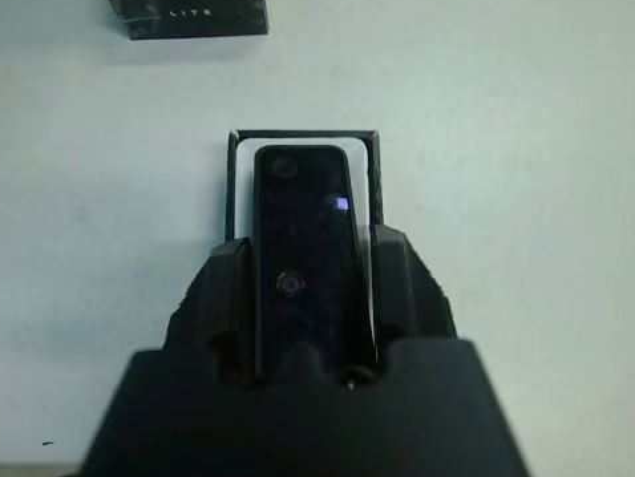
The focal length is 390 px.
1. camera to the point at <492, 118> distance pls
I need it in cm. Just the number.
16
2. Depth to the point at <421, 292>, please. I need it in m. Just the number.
0.09
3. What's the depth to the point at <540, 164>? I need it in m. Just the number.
0.16
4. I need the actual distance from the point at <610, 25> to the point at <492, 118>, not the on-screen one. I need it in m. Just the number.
0.07
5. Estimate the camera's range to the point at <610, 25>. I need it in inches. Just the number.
7
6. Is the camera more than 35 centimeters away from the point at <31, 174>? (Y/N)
N
